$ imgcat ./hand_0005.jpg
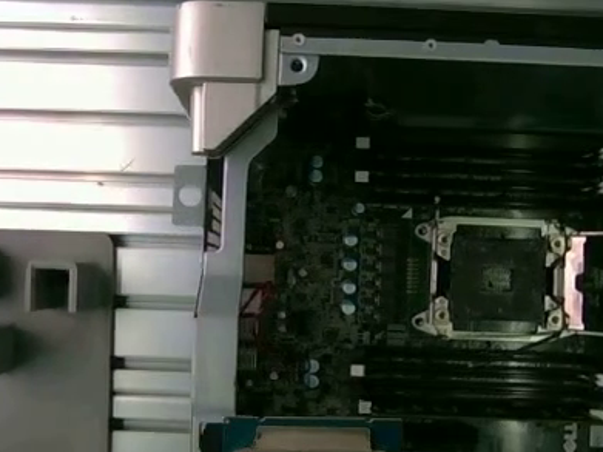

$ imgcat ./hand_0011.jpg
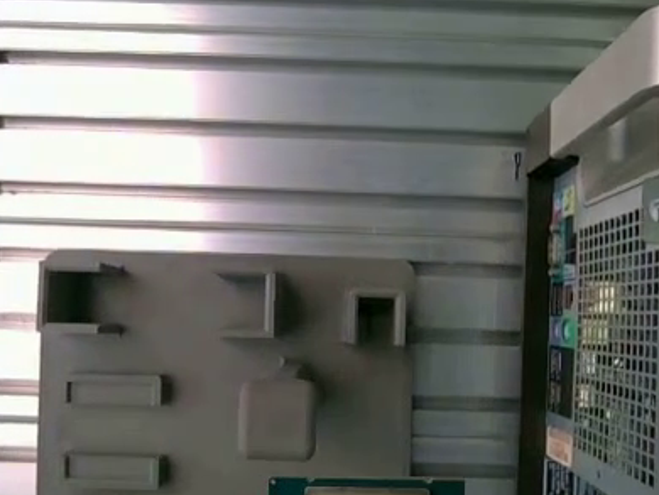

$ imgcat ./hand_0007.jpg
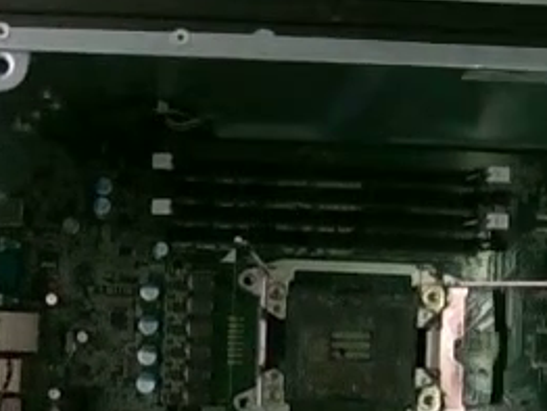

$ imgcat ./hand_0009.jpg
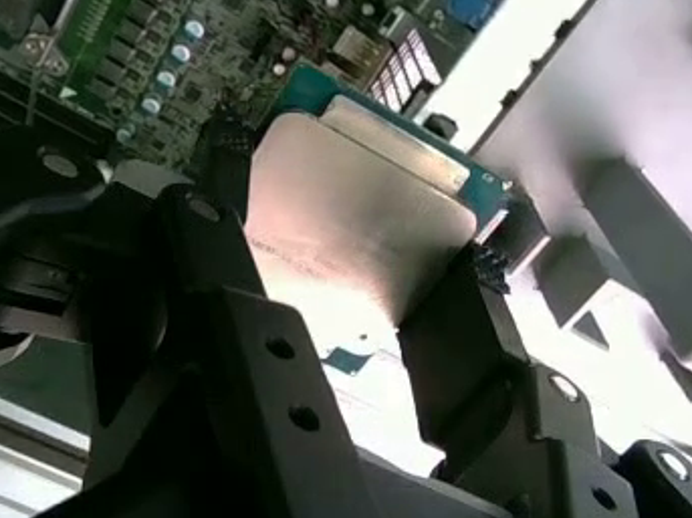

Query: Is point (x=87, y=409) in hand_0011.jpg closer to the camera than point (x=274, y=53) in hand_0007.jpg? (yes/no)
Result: no
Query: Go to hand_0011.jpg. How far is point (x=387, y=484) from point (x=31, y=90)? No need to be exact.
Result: 35 cm
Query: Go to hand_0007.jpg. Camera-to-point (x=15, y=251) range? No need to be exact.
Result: 36 cm
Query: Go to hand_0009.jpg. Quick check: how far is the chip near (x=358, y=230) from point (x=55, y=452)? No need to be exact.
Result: 42 cm
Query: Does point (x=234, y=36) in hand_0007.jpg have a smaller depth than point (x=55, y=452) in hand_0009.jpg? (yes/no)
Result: yes
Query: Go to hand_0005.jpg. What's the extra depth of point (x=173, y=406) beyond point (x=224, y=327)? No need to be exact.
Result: 17 cm
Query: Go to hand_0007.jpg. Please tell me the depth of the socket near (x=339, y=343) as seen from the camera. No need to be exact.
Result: 38 cm
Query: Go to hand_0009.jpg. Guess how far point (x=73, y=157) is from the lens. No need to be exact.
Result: 11 cm
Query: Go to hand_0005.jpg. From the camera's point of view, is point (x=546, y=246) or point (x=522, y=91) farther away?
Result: point (x=546, y=246)
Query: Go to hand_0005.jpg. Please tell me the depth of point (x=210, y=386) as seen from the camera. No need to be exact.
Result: 22 cm
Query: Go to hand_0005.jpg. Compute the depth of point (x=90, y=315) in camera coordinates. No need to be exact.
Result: 38 cm
